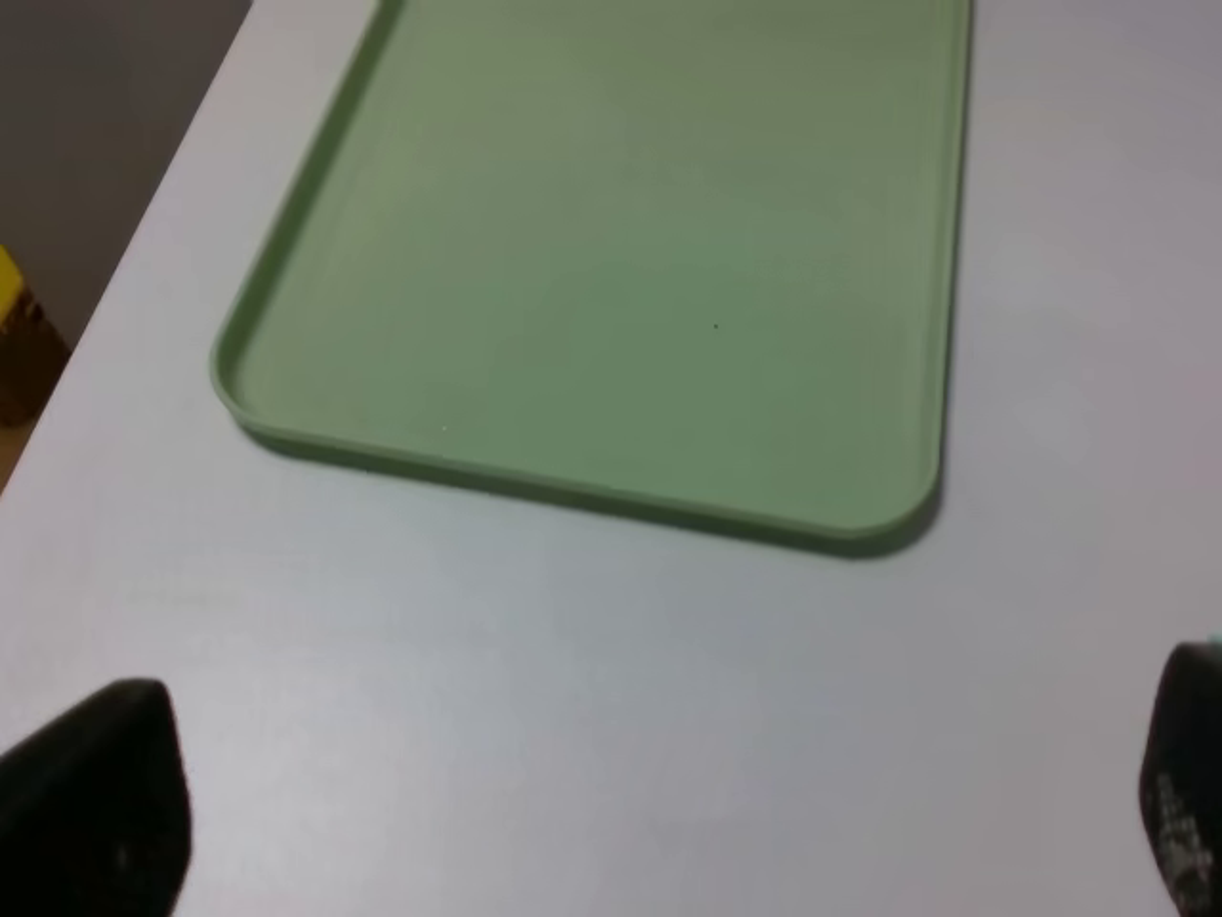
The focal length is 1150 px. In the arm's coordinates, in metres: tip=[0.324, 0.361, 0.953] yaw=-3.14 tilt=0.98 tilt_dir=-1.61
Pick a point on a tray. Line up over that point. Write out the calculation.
Tray: pixel (631, 266)
Where the gripper would land: below the picture
Error right in the picture ≈ 0.014 m
Error up in the picture ≈ 0.262 m
Picture right, in the arm's axes = (cos(yaw), sin(yaw)) = (cos(-3.14), sin(-3.14)) = (-1.000, -0.002)
Picture up, in the arm's axes = (-sin(yaw), cos(yaw)) = (0.002, -1.000)
Move = error right × picture right + error up × picture up = 0.014 × (-1.000, -0.002) + 0.262 × (0.002, -1.000) = (-0.013, -0.262) m
Goal = tip + move = (0.324, 0.361) + (-0.013, -0.262) = (0.311, 0.099) m
Length of the move = √((-0.013)² + (-0.262)²) = 0.262 m
Lined up before the move (within 0.02 m)? 0.262 ≥ 0.02, so no
